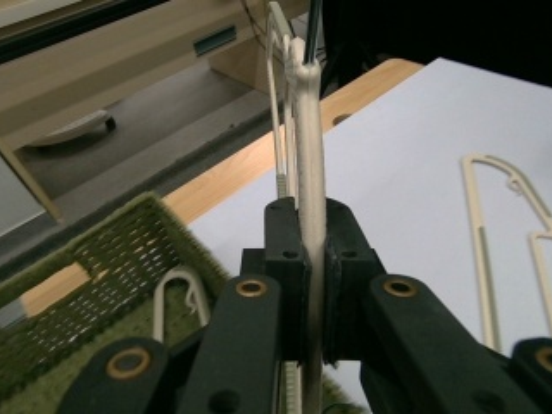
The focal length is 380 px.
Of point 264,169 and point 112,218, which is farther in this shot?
point 264,169

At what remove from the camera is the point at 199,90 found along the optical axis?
1987mm

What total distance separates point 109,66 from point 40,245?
2.286 feet

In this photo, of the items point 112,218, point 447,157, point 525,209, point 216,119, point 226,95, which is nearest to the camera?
point 112,218

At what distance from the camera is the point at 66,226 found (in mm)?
1387

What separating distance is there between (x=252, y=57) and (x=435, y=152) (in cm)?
147.0

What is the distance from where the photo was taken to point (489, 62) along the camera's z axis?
1095 mm

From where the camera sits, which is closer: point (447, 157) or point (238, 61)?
point (447, 157)

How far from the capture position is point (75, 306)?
1.180 ft

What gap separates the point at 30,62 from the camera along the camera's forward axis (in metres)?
1.15

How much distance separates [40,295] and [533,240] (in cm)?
56.8

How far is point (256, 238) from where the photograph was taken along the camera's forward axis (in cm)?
46.0

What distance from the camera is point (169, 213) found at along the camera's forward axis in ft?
1.11

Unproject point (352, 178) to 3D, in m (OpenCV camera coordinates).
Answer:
(0.104, -0.039, 0.515)

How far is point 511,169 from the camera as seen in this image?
0.49 metres

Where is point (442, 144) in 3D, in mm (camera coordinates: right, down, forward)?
(239, -91, 544)

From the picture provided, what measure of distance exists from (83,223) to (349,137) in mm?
1179
